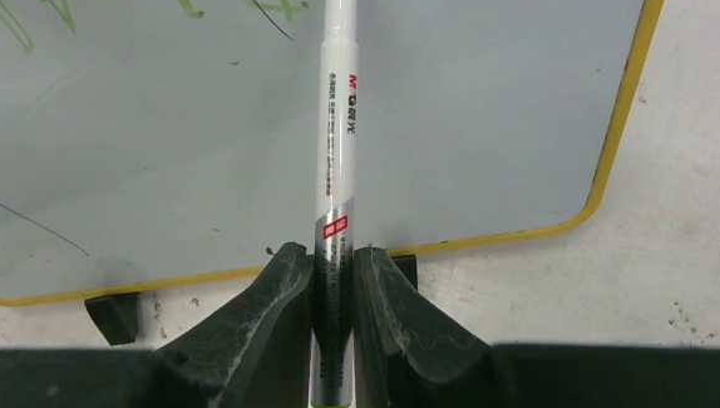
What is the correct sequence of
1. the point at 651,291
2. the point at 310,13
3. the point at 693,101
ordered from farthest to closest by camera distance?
the point at 693,101 → the point at 651,291 → the point at 310,13

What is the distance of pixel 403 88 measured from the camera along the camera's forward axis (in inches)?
7.13

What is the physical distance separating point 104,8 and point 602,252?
0.24 meters

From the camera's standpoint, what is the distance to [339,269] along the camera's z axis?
132 millimetres

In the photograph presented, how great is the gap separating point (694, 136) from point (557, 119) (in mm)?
129

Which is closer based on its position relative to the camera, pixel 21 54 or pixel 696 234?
pixel 21 54

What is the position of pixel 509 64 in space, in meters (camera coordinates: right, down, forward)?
(0.048, -0.045, 0.176)

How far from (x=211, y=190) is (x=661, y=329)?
214 mm

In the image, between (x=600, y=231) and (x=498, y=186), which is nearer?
(x=498, y=186)

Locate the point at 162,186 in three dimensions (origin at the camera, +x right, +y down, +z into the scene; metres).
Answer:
(-0.077, -0.007, 0.210)

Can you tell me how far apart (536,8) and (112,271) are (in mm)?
210

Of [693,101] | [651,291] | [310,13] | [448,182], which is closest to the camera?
[310,13]

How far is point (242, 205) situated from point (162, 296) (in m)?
0.09

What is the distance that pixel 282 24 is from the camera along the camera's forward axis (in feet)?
0.52

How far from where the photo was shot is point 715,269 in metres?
0.26

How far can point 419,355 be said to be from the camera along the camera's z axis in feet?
0.24

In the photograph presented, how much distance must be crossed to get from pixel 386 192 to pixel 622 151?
5.45 inches

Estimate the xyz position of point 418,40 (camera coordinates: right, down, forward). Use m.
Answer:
(0.018, -0.050, 0.167)

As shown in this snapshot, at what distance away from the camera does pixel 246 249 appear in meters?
0.25

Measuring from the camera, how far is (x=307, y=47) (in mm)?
166

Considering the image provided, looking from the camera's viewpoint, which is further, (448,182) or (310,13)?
(448,182)

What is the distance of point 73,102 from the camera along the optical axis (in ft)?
0.57

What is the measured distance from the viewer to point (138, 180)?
20.6 centimetres
